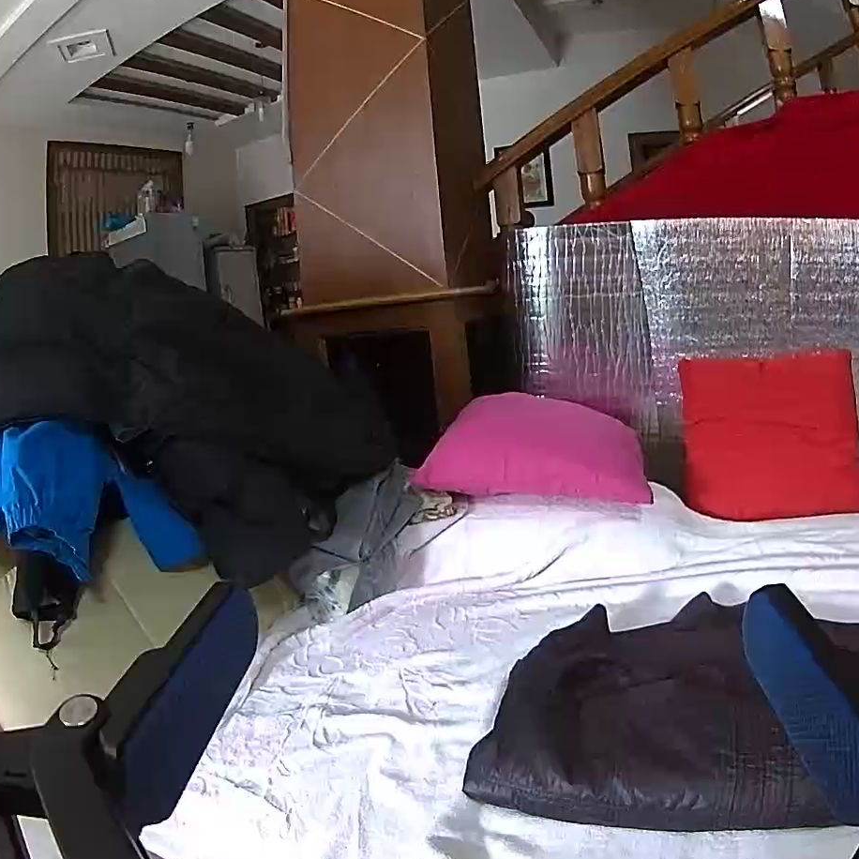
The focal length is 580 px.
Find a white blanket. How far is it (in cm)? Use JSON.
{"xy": [369, 716], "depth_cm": 52.5}
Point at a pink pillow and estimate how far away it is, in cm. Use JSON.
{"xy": [537, 449], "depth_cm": 90.1}
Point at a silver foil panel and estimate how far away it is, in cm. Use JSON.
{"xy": [715, 304], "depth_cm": 117.6}
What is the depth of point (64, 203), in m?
3.009
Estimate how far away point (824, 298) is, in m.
1.091
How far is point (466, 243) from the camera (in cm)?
121.1
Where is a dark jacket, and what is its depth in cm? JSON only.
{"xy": [687, 726], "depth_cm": 42.6}
